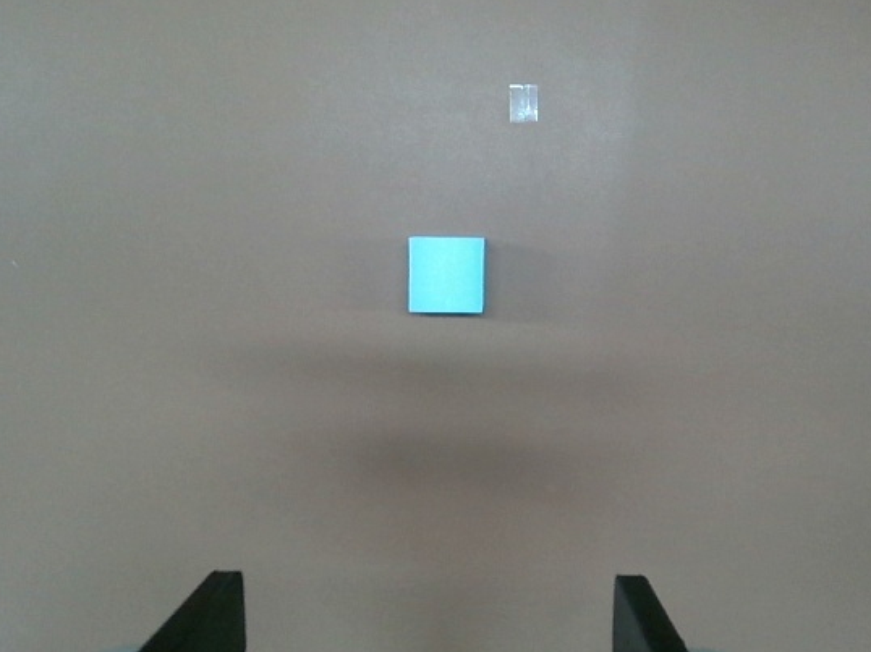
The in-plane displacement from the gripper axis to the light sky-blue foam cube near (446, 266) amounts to 1 centimetre left and 10 centimetres up.
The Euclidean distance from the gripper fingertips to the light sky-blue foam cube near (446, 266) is 37 centimetres.
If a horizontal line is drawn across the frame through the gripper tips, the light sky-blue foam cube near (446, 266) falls above it.
